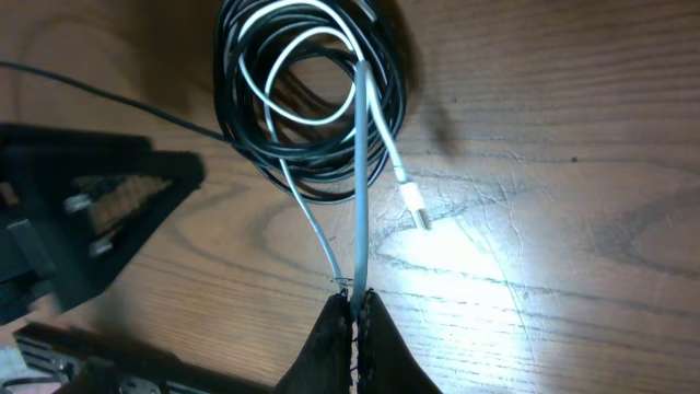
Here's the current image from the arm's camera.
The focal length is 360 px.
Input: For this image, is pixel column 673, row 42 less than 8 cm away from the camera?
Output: no
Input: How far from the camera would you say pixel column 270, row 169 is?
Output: approx. 24.9 cm
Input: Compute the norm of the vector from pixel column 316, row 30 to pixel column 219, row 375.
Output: approx. 34.5 cm
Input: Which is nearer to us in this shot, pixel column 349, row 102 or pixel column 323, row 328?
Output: pixel column 323, row 328
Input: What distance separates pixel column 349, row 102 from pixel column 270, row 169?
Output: approx. 7.6 cm
